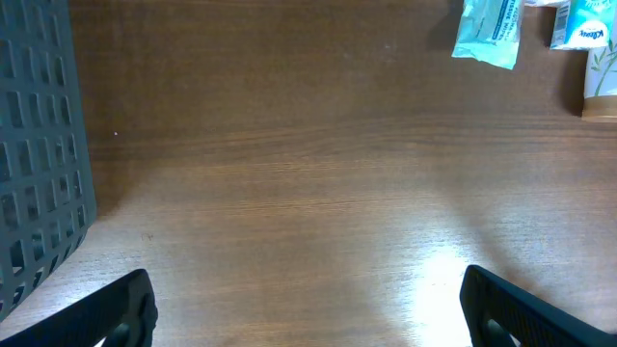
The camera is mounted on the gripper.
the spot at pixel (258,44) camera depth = 35.6 cm
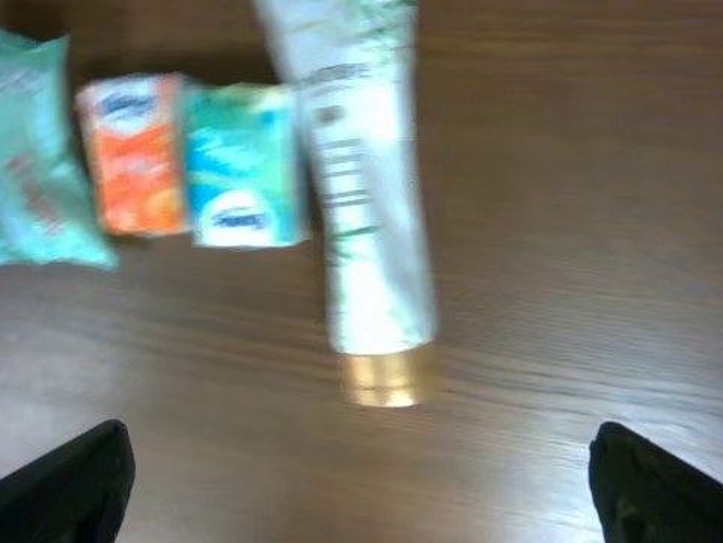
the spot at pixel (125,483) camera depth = 9.5 cm
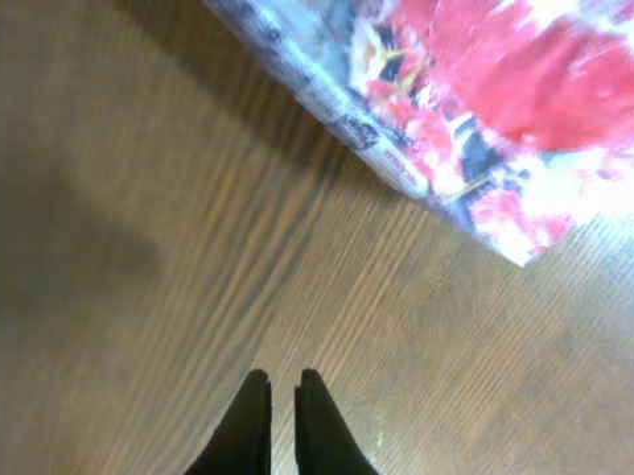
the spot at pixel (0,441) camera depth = 18.2 cm
